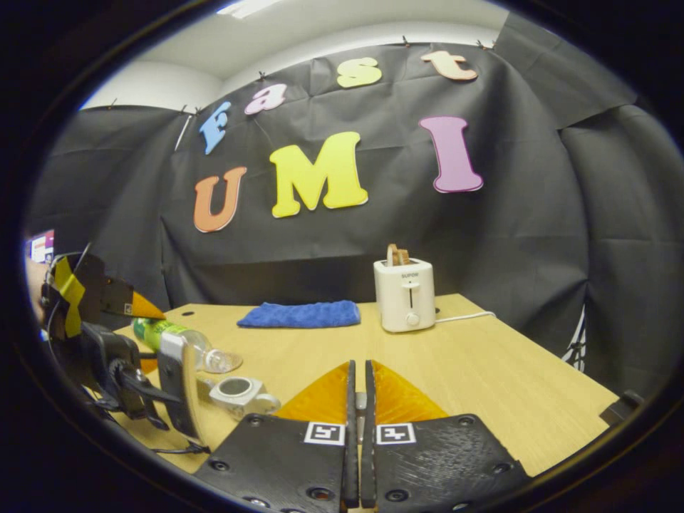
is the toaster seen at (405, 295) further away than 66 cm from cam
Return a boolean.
False
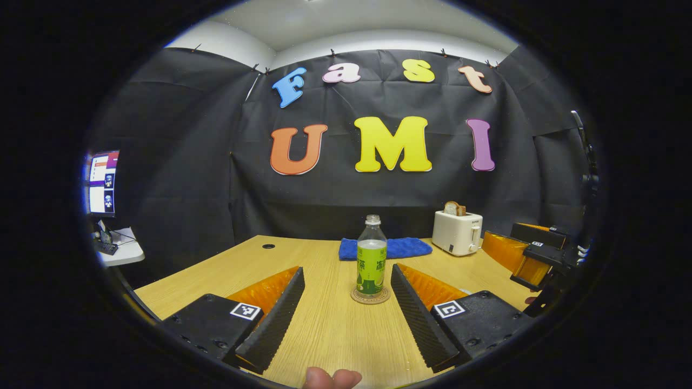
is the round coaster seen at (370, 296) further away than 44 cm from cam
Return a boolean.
False
